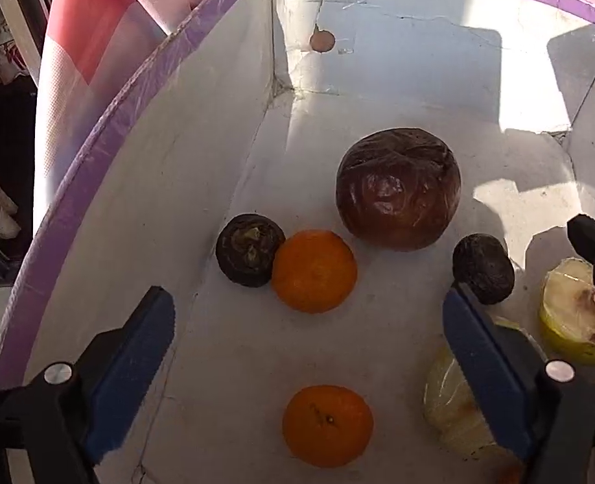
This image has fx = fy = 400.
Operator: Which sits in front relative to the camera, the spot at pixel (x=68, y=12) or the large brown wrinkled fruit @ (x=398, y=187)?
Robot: the spot at pixel (x=68, y=12)
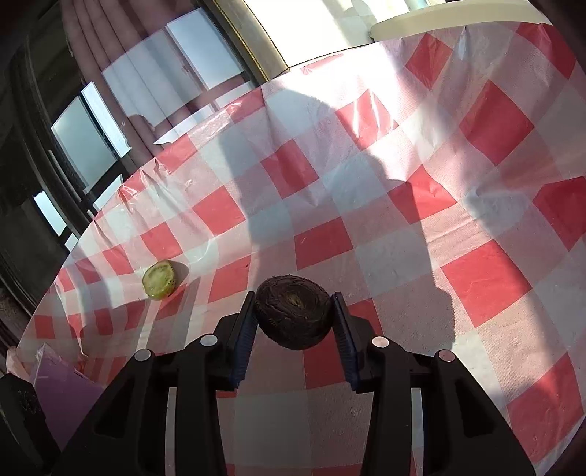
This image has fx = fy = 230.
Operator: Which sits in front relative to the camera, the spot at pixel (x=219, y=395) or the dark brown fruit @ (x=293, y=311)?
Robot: the dark brown fruit @ (x=293, y=311)
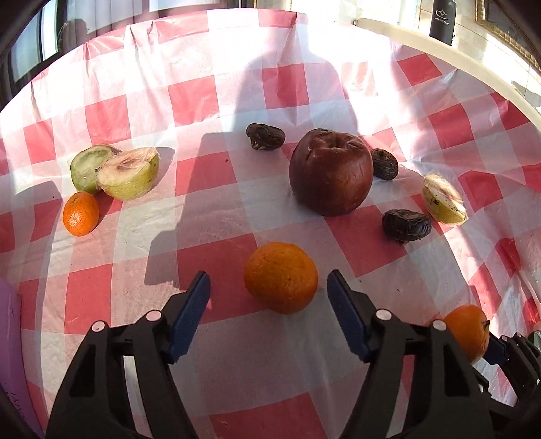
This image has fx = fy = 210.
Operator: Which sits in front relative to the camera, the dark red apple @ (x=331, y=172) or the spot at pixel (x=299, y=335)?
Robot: the spot at pixel (x=299, y=335)
